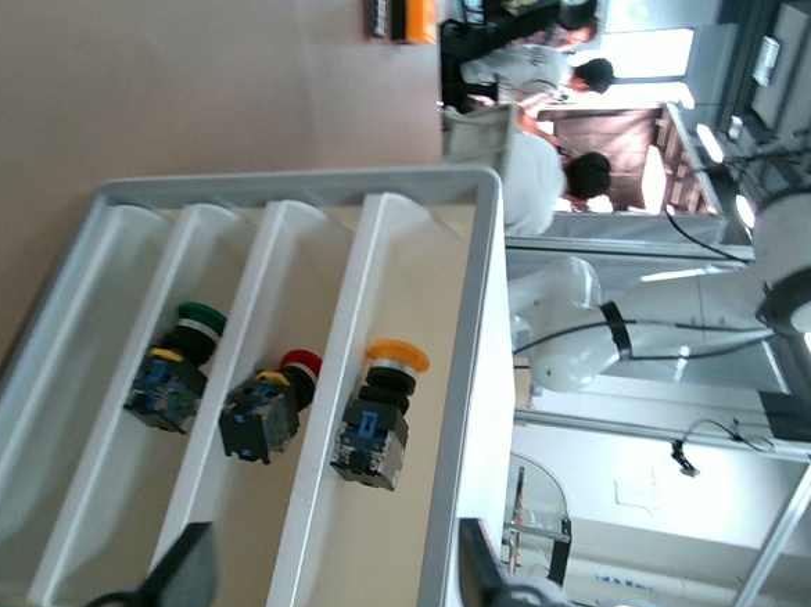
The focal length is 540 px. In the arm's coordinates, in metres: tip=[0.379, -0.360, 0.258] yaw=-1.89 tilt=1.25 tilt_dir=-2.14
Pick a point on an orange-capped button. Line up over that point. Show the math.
Orange-capped button: at (375, 408)
Going straight down, the gripper lands: left of the picture
Offset right in the picture ≈ 0.123 m
Offset up in the picture ≈ -0.016 m
Picture right, in the arm's axes = (cos(yaw), sin(yaw)) = (cos(-1.89), sin(-1.89)) = (-0.314, -0.949)
Picture up, in the arm's axes = (-sin(yaw), cos(yaw)) = (0.949, -0.314)
Move = offset right × picture right + offset up × picture up = 0.123 × (-0.314, -0.949) + (-0.016) × (0.949, -0.314) = (-0.054, -0.112) m
Target = tip + move = (0.379, -0.360) + (-0.054, -0.112) = (0.325, -0.472) m
Length of the move = √((-0.054)² + (-0.112)²) = 0.124 m
Already lined up (within 0.02 m)? 0.124 ≥ 0.02, so no
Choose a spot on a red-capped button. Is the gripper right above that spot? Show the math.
Red-capped button: at (268, 402)
Going straight down, the gripper lands: left of the picture
Offset right in the picture ≈ 0.109 m
Offset up in the picture ≈ -0.014 m
Picture right, in the arm's axes = (cos(yaw), sin(yaw)) = (cos(-1.89), sin(-1.89)) = (-0.314, -0.949)
Picture up, in the arm's axes = (-sin(yaw), cos(yaw)) = (0.949, -0.314)
Move = offset right × picture right + offset up × picture up = 0.109 × (-0.314, -0.949) + (-0.014) × (0.949, -0.314) = (-0.048, -0.099) m
Target = tip + move = (0.379, -0.360) + (-0.048, -0.099) = (0.331, -0.459) m
Length of the move = √((-0.048)² + (-0.099)²) = 0.110 m
Lined up (within 0.02 m)? 0.110 ≥ 0.02, so no
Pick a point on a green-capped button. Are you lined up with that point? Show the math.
Green-capped button: at (180, 366)
Going straight down, the gripper lands: left of the picture
Offset right in the picture ≈ 0.119 m
Offset up in the picture ≈ -0.004 m
Picture right, in the arm's axes = (cos(yaw), sin(yaw)) = (cos(-1.89), sin(-1.89)) = (-0.314, -0.949)
Picture up, in the arm's axes = (-sin(yaw), cos(yaw)) = (0.949, -0.314)
Move = offset right × picture right + offset up × picture up = 0.119 × (-0.314, -0.949) + (-0.004) × (0.949, -0.314) = (-0.041, -0.112) m
Target = tip + move = (0.379, -0.360) + (-0.041, -0.112) = (0.338, -0.472) m
Length of the move = √((-0.041)² + (-0.112)²) = 0.119 m
Lined up (within 0.02 m)? 0.119 ≥ 0.02, so no
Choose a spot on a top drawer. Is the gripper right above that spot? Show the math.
Top drawer: at (402, 277)
Going straight down, the gripper lands: left of the picture
Offset right in the picture ≈ 0.208 m
Offset up in the picture ≈ 0.037 m
Picture right, in the arm's axes = (cos(yaw), sin(yaw)) = (cos(-1.89), sin(-1.89)) = (-0.314, -0.949)
Picture up, in the arm's axes = (-sin(yaw), cos(yaw)) = (0.949, -0.314)
Move = offset right × picture right + offset up × picture up = 0.208 × (-0.314, -0.949) + 0.037 × (0.949, -0.314) = (-0.030, -0.209) m
Target = tip + move = (0.379, -0.360) + (-0.030, -0.209) = (0.349, -0.569) m
Length of the move = √((-0.030)² + (-0.209)²) = 0.211 m
Lined up (within 0.02 m)? 0.211 ≥ 0.02, so no
